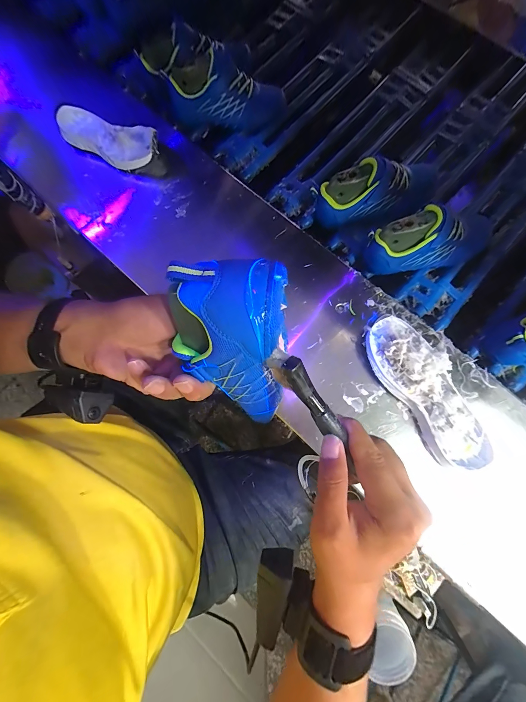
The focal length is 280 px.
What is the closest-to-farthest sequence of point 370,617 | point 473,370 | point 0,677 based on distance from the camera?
point 0,677 < point 370,617 < point 473,370

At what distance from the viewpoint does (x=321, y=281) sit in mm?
432

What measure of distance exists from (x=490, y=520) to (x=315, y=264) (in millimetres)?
417

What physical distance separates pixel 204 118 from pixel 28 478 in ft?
1.975

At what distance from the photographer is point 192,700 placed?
1.846 ft

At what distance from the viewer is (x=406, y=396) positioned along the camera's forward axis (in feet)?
1.224

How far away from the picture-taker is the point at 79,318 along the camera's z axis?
237 mm

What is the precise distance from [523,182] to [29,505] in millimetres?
813

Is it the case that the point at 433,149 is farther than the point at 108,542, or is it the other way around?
the point at 433,149

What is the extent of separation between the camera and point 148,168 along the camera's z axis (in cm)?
47.9

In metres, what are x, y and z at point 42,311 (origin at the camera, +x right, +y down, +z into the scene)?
(-0.194, -0.035, 0.250)

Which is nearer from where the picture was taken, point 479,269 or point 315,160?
point 479,269

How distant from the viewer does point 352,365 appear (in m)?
0.403

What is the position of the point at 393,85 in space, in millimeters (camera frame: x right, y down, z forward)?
(244, -498, 531)

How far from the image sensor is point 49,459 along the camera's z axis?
0.268 meters

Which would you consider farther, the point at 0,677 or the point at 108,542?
the point at 108,542

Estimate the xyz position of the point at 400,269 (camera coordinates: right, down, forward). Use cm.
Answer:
(21.6, -12.8, 44.5)

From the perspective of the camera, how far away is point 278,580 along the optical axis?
232 mm

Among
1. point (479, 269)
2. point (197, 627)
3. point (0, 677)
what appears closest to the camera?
point (0, 677)

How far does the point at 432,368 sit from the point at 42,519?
1.436ft

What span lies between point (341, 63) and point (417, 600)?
35.04 inches

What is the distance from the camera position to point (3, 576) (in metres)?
0.189

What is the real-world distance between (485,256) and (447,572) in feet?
1.526
